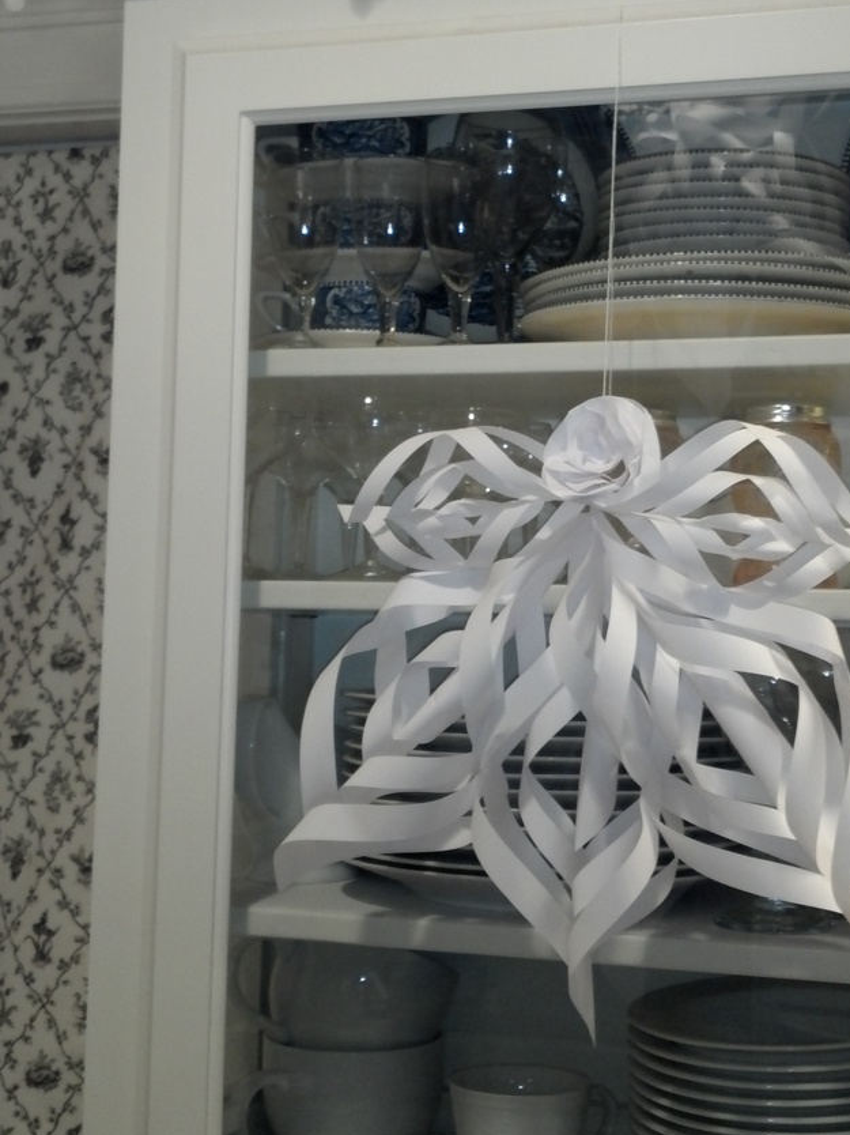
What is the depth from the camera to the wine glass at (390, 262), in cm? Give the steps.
Edges: (383, 157), (387, 344)
Physical size across the view ≈ 13.0 cm
Apparent size = sqrt((387 - 383)^2 + (344 - 157)^2) = 187 px
Focal length ≈ 1500 px
Distance from the camera = focal length * physical size / apparent size = 1500 * 13.0 / 187 = 104.3 cm
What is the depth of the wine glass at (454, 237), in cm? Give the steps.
Edges: (452, 155), (459, 342)
Physical size across the view ≈ 12.9 cm
Apparent size = sqrt((459 - 452)^2 + (342 - 155)^2) = 187 px
Distance from the camera = focal length * physical size / apparent size = 1500 * 12.9 / 187 = 103.5 cm
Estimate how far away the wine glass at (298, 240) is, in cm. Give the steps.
Edges: (305, 161), (305, 344)
Physical size across the view ≈ 12.8 cm
Apparent size = 344 - 161 = 183 px
Distance from the camera = focal length * physical size / apparent size = 1500 * 12.8 / 183 = 104.9 cm
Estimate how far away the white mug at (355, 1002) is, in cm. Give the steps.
Edges: (263, 984), (450, 1004)
Physical size across the view ≈ 12.7 cm
Apparent size = sqrt((450 - 263)^2 + (1004 - 984)^2) = 188 px
Distance from the camera = focal length * physical size / apparent size = 1500 * 12.7 / 188 = 101.3 cm
